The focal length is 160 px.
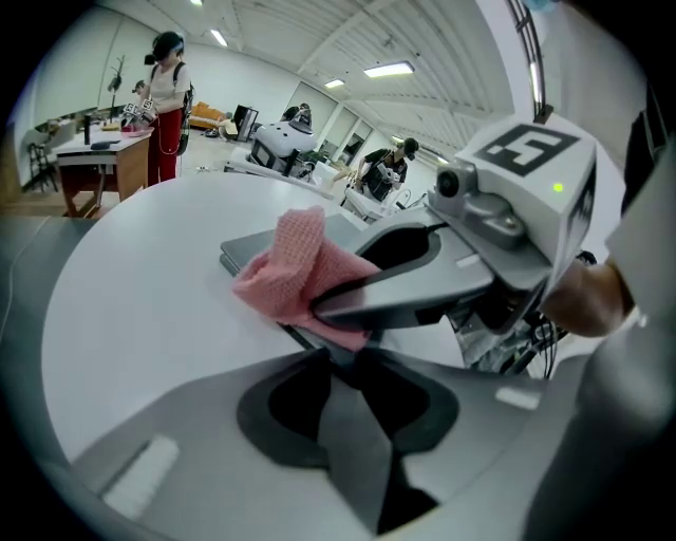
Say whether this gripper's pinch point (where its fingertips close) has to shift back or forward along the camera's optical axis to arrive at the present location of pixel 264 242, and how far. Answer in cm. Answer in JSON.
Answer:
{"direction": "forward", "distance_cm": 2.6}

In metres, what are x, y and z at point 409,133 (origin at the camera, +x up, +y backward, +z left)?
(4.807, -4.273, -2.324)

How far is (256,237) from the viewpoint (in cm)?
13.5

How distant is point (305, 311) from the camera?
0.111 meters

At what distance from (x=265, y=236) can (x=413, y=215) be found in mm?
136

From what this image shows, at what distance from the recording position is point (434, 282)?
86 mm

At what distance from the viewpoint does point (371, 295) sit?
0.099m

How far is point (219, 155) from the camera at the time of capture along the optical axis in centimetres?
242.9

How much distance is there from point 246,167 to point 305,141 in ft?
1.379

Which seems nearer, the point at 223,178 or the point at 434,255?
the point at 434,255

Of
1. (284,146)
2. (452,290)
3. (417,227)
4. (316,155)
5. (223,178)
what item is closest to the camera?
(452,290)

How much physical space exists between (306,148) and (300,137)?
0.083 metres

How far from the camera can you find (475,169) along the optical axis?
8.0 cm

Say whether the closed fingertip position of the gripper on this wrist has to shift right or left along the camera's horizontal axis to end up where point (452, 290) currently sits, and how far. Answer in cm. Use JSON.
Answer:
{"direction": "right", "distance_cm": 5.4}

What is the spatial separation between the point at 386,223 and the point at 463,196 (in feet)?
0.207

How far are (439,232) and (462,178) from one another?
4.3cm

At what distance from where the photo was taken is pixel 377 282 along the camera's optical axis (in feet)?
0.331

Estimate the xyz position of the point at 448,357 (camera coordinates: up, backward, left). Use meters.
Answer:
(-0.143, -0.219, -0.176)

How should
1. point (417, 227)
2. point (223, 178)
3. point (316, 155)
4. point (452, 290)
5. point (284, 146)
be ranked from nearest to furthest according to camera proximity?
1. point (452, 290)
2. point (417, 227)
3. point (223, 178)
4. point (284, 146)
5. point (316, 155)

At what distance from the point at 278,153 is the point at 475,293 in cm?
113.6

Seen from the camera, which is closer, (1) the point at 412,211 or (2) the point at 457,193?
(2) the point at 457,193

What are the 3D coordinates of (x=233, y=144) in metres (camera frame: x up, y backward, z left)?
(3.684, -3.340, 3.112)

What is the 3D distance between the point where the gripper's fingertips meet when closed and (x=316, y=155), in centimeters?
632.6

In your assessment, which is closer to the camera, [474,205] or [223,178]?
[474,205]

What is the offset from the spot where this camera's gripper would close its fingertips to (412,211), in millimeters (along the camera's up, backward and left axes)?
(105, -16, -52)

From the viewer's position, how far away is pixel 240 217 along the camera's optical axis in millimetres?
164

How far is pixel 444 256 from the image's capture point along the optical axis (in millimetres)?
93
